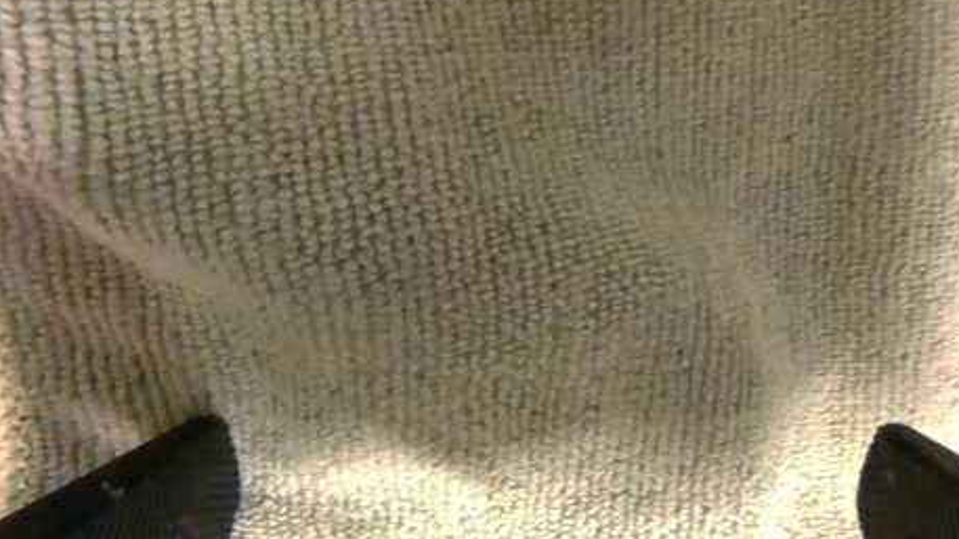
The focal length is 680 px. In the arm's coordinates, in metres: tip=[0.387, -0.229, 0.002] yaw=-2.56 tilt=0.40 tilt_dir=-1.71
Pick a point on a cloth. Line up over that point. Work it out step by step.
Cloth: at (569, 168)
Going straight down, the gripper lands at: (520, 431)
Gap right in the picture ~ 0.007 m
Gap up in the picture ~ 0.040 m
Picture right, in the arm's axes = (cos(yaw), sin(yaw)) = (cos(-2.56), sin(-2.56)) = (-0.836, -0.549)
Picture up, in the arm's axes = (-sin(yaw), cos(yaw)) = (0.549, -0.836)
Move = gap right * picture right + gap up * picture up = 0.007 * (-0.836, -0.549) + 0.040 * (0.549, -0.836) = (0.016, -0.037) m
Target = tip + move = (0.387, -0.229) + (0.016, -0.037) = (0.403, -0.266) m
Length of the move = sqrt(0.016**2 + (-0.037)**2) = 0.040 m
Lined up before moving (within 0.02 m)? 0.040 >= 0.02, so no
